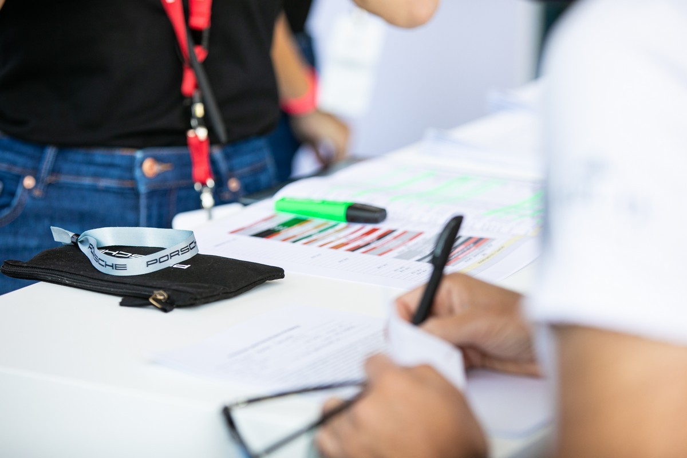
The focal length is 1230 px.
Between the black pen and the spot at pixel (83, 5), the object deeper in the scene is the spot at pixel (83, 5).
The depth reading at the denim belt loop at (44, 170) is 1.31 m.
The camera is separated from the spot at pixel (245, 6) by 1.40 m.
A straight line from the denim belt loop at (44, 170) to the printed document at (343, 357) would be 0.56 m long.
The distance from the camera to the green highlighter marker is 1.18 m.
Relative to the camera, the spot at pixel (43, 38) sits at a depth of 1.28 m.
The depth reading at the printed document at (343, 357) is 0.88 m.
